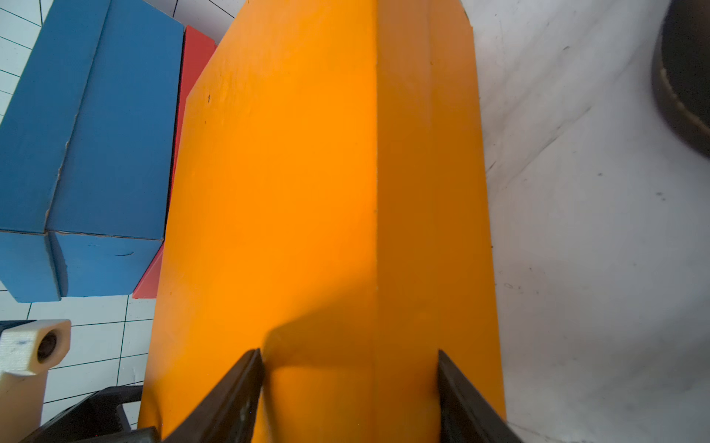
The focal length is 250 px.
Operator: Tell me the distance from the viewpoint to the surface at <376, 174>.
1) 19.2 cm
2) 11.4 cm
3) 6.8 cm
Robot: 3
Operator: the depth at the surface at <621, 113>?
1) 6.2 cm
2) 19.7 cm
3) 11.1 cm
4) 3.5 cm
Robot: 3
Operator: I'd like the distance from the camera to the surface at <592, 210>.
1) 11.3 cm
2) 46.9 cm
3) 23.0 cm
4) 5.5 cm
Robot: 1
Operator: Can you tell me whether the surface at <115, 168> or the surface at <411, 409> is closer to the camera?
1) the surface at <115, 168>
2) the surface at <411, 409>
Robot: 2
